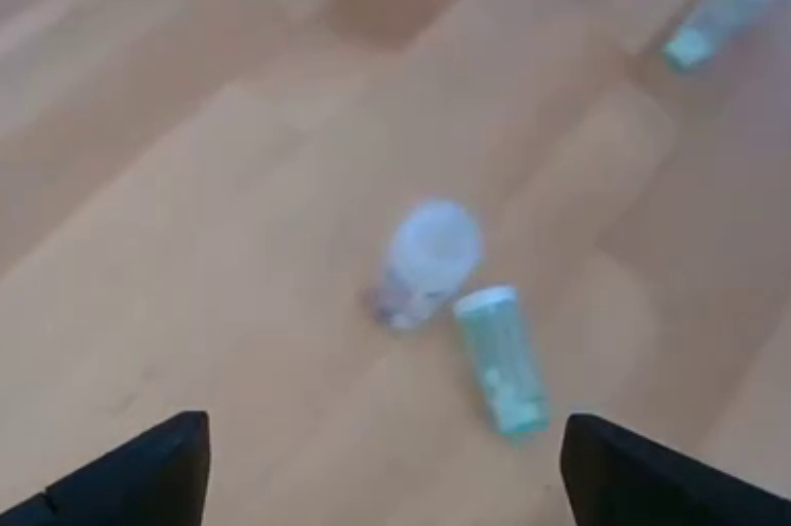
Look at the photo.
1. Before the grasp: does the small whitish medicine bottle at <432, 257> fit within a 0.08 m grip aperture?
Yes.
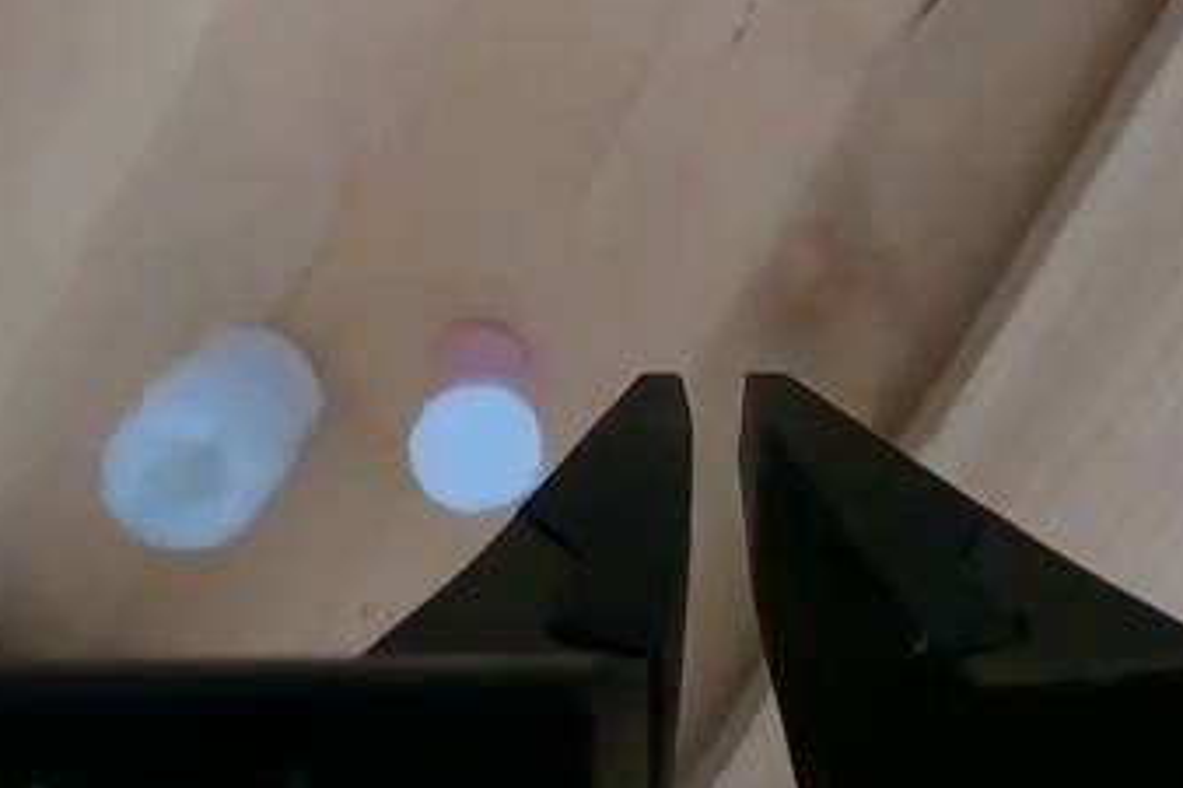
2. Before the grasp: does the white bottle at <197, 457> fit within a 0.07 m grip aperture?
Yes.
